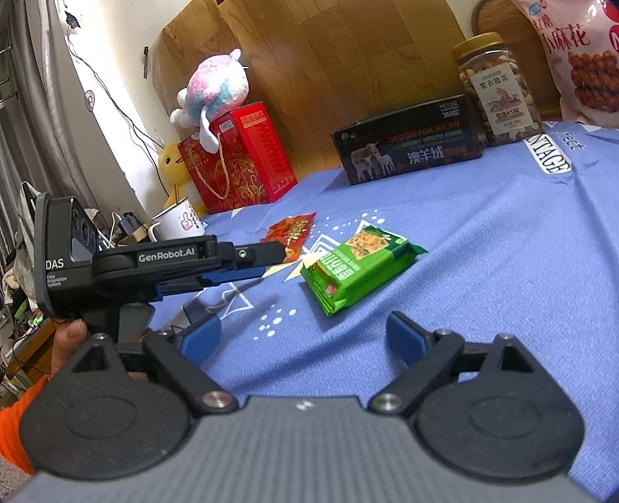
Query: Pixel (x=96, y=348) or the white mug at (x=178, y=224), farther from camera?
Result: white mug at (x=178, y=224)
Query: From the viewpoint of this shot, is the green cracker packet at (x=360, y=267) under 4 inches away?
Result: no
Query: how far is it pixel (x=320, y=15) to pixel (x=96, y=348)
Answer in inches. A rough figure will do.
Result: 22
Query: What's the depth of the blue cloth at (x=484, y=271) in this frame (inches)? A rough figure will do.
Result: 6
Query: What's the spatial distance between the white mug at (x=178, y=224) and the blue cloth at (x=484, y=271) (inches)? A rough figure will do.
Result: 20
